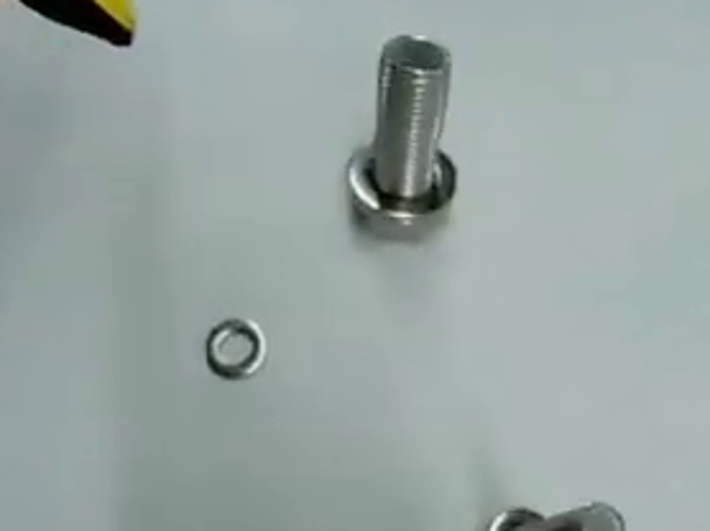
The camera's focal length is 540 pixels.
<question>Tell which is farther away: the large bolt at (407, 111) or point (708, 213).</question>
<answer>point (708, 213)</answer>
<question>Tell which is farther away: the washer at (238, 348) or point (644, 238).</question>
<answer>point (644, 238)</answer>
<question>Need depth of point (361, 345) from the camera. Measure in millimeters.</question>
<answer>163</answer>
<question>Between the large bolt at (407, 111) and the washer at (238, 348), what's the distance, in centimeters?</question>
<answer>8.6</answer>
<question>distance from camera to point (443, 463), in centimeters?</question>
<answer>14.3</answer>
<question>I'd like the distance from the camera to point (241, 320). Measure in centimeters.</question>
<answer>16.8</answer>
